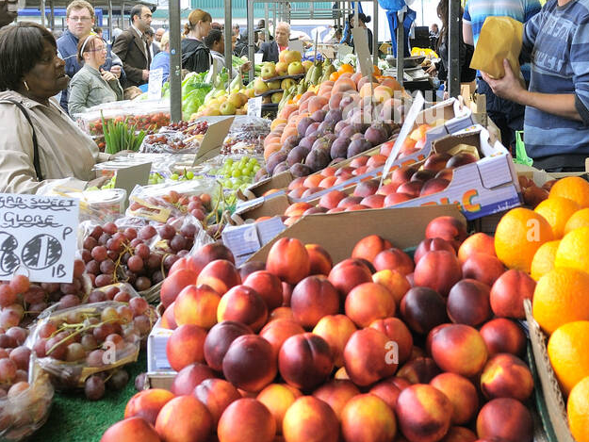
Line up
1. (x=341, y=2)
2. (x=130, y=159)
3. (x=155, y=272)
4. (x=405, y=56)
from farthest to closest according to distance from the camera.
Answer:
(x=341, y=2) > (x=405, y=56) > (x=130, y=159) > (x=155, y=272)

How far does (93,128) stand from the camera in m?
5.73

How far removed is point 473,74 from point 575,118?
490cm

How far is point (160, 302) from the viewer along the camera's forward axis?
7.13 ft

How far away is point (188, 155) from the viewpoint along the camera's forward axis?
480cm

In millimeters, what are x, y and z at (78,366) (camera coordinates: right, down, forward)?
(-476, 321, 1870)

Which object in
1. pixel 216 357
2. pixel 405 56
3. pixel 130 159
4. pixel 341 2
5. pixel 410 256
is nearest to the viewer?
pixel 216 357

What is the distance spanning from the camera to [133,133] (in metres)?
5.14

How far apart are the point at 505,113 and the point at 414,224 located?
10.8 ft

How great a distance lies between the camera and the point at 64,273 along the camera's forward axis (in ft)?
6.62

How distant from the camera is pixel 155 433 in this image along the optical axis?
1.38 meters

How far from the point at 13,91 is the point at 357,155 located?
140 cm

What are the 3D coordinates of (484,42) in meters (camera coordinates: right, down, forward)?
(0.87, -0.81, 3.45)

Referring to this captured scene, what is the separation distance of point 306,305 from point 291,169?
1846mm

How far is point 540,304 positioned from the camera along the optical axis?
4.79 feet

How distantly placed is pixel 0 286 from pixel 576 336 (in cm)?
135

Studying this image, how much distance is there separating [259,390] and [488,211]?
2.71 feet

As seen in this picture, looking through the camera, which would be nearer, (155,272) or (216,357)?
(216,357)

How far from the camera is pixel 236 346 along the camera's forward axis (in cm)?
143

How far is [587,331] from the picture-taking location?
1.35 meters

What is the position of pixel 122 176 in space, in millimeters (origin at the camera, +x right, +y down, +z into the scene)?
(-737, -199, 3531)

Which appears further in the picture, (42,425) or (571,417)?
(42,425)
